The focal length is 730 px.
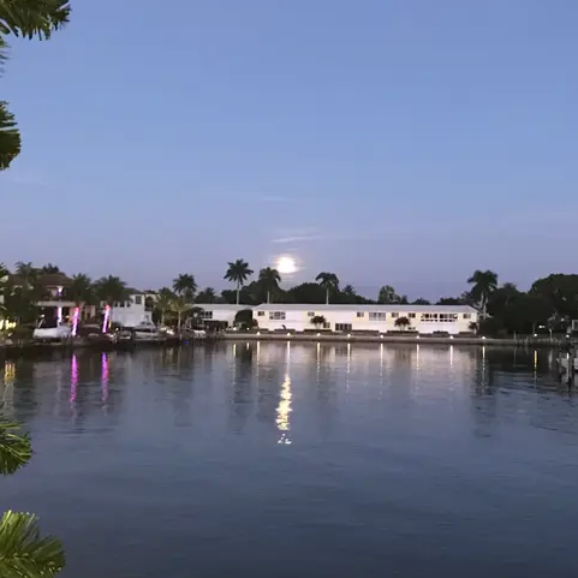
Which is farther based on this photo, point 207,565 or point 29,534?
point 207,565

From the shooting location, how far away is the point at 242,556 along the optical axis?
17235 mm

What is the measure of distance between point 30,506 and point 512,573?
12.9 m

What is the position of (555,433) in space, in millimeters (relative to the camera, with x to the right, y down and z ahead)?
(13542, 7331, 37658)

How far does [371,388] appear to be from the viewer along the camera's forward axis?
58090 mm

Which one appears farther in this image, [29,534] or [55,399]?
[55,399]

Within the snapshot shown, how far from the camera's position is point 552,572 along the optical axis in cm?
1683

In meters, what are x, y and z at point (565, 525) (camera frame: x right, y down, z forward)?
(7.67, 6.58, 20.60)

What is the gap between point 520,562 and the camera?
56.9 ft

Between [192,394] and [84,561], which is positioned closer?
[84,561]

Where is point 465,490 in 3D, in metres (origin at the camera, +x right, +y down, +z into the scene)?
(5.84, 6.68, 24.44)

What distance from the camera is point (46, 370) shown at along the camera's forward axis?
67.9 meters

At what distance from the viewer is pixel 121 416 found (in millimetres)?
39532

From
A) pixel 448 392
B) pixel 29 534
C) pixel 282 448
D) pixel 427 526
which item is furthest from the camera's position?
pixel 448 392

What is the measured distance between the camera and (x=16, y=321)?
259 centimetres

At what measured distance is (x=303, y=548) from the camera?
17.9 m

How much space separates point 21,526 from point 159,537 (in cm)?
1722

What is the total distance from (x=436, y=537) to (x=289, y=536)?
3818mm

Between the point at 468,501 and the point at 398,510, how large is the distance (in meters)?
2.72

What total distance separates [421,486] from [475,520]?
421cm

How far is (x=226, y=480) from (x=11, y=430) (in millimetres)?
23505

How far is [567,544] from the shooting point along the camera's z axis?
18.9m

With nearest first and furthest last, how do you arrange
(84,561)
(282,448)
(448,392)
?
(84,561)
(282,448)
(448,392)
